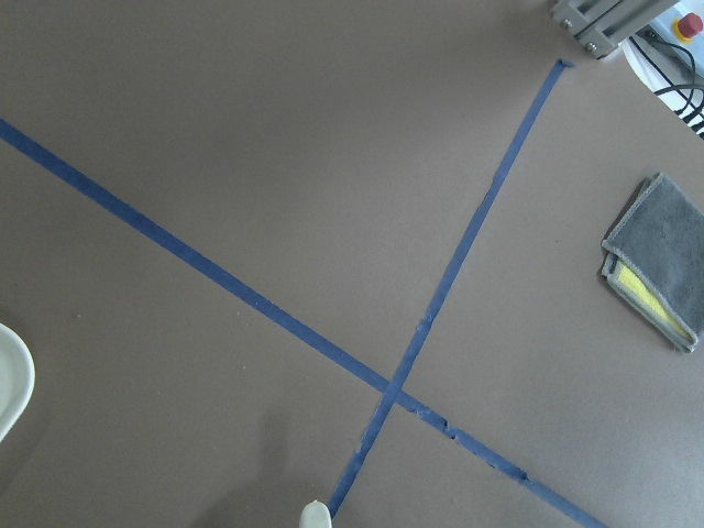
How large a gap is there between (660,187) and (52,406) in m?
0.520

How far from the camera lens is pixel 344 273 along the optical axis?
36.1 centimetres

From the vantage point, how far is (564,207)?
0.445 metres

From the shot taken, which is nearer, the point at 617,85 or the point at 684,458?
the point at 684,458

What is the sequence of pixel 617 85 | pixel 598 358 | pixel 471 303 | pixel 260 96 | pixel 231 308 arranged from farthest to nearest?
pixel 617 85 → pixel 598 358 → pixel 471 303 → pixel 260 96 → pixel 231 308

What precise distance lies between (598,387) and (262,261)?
297 mm

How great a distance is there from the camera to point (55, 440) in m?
0.283

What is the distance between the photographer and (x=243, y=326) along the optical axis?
330 millimetres

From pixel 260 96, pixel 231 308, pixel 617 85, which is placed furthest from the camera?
pixel 617 85

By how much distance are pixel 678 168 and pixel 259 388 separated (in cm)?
45.8

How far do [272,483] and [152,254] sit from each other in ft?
0.529

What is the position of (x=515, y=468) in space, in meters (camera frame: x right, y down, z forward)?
(0.122, 0.151, 0.385)

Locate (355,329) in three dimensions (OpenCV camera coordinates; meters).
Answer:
(0.002, 0.044, 0.357)

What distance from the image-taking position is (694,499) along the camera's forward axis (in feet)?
1.454

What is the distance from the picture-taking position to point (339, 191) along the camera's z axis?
37.1 centimetres

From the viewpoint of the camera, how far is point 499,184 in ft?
1.390

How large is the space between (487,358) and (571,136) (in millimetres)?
221

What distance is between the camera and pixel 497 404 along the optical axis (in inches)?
15.28

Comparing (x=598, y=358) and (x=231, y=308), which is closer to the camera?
(x=231, y=308)

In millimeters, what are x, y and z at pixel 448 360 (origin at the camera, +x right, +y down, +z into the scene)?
(71, 69, 379)

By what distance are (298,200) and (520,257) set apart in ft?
0.622

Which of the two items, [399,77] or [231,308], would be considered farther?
[399,77]

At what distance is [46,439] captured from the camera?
0.282 meters
